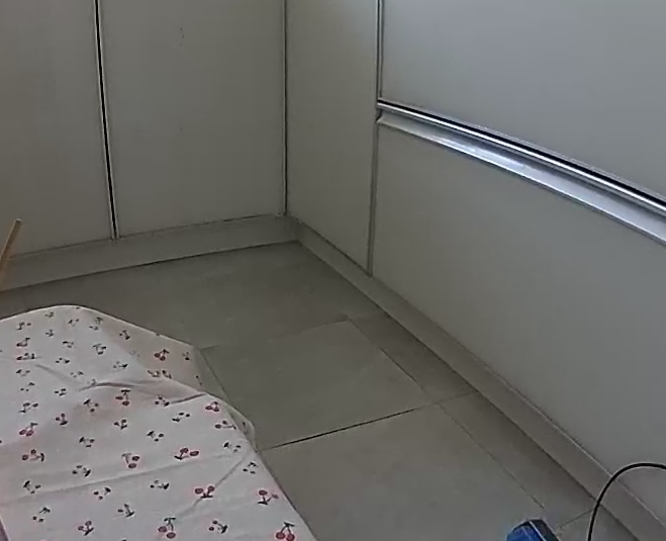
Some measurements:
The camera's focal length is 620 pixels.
Does the spot at pixel (465,118) lie beyond 200 centimeters of the camera? (yes/no)

no

Does the spot at pixel (485,503) lie beyond 30 centimeters of the camera? (yes/no)

yes

Does the spot at pixel (114,434) lie beyond 110 centimeters of the camera? (yes/no)

no

Does the spot at pixel (117,22) lie beyond 200 centimeters of the camera? (yes/no)

no

Does the spot at pixel (408,61) lie beyond 200 centimeters of the camera? (yes/no)

no

Does the spot at pixel (535,402) lie beyond 200 centimeters of the camera? (yes/no)

no

